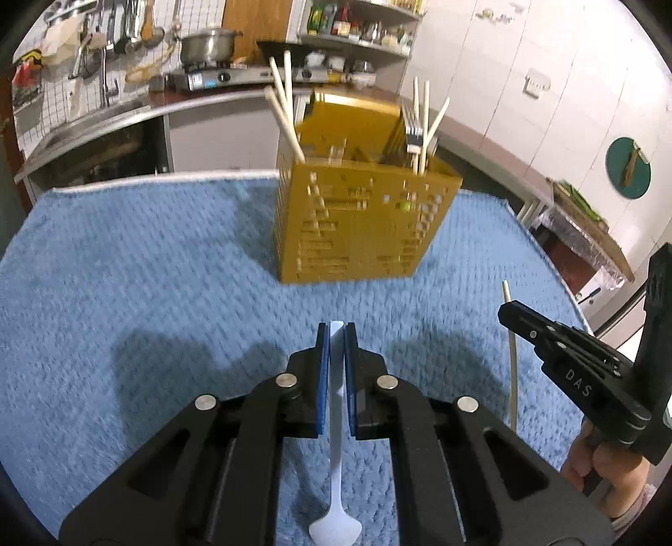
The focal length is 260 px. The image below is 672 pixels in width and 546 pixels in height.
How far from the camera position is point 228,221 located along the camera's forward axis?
0.291m

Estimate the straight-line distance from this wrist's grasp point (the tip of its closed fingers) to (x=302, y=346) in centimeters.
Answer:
9.0

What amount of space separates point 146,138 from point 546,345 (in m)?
1.175

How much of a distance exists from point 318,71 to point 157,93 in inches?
30.73

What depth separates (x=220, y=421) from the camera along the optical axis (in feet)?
0.204

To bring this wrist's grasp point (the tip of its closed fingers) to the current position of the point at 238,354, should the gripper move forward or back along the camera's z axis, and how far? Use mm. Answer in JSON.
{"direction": "forward", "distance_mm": 61}

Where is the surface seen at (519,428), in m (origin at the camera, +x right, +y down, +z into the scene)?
(0.194, 0.169, 0.181)

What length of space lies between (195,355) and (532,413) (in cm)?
35.0

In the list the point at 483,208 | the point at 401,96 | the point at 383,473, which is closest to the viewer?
the point at 383,473

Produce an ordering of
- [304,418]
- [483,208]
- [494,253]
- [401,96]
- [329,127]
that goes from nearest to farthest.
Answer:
[304,418] → [329,127] → [494,253] → [483,208] → [401,96]

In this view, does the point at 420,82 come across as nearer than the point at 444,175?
No

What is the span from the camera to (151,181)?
31.2 cm

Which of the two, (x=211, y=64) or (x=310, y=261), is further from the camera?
(x=211, y=64)

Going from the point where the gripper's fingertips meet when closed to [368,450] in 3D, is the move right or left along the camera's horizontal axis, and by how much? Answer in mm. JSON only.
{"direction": "right", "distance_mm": 25}

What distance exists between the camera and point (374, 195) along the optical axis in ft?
0.635

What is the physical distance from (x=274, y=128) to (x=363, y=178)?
3.724 feet

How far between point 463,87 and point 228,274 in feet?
5.485

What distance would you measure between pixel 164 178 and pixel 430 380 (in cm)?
44.2

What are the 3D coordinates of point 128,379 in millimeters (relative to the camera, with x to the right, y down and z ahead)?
(-169, 91, 147)

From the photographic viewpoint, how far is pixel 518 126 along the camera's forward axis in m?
1.037

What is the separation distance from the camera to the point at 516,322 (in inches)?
6.00

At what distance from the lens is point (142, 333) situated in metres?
0.176

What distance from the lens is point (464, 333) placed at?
25.5 centimetres

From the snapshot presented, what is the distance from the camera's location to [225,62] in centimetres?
77.5

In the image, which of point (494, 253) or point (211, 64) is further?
point (211, 64)

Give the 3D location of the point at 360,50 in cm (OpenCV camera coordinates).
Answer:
(17.8, -157.7, 138.6)

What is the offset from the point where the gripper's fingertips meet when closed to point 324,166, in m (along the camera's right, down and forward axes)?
(-0.007, -0.103, 0.034)
